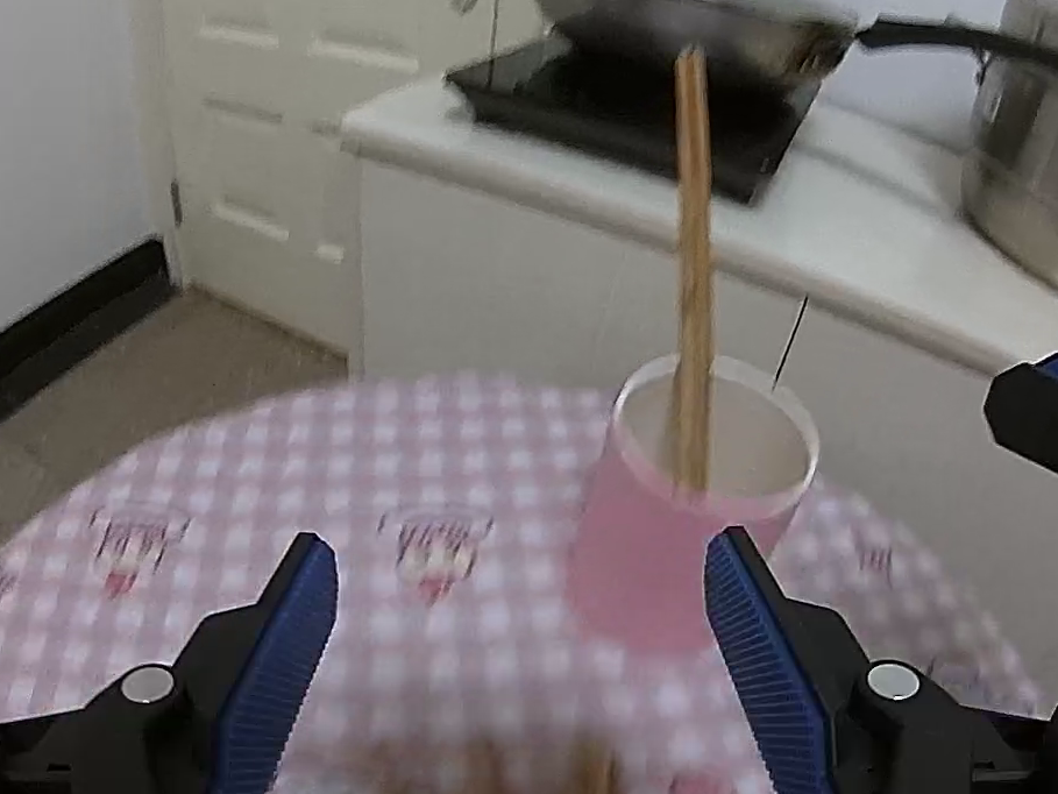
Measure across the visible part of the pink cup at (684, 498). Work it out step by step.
Physical size ≈ 12.7 cm
Edges: (615, 639), (750, 367)
Size in pixels = √((750 − 615)² + (639 − 367)²) = 304 px
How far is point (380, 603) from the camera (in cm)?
30.4
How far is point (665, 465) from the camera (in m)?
0.29
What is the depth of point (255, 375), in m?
1.44
